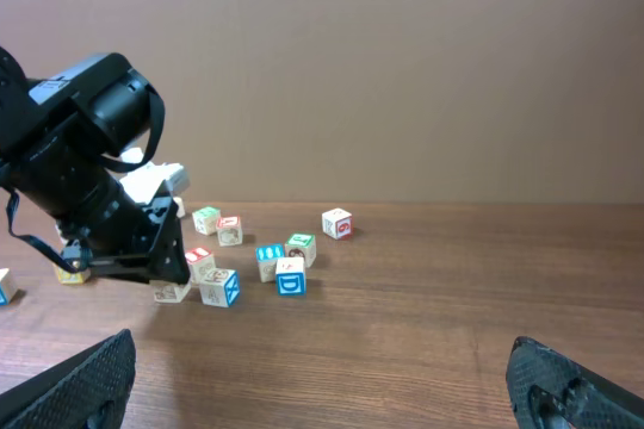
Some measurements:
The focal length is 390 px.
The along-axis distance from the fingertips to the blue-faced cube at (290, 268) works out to 27.6 cm.
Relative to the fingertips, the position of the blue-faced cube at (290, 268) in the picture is higher.
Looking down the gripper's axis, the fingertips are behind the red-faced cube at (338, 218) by 39.2 cm.
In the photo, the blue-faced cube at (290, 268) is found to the left of the gripper.
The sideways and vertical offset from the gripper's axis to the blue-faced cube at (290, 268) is 3.5 cm left and 15.2 cm down.
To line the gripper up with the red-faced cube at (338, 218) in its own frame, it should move 1.8 cm right and 14.8 cm down.
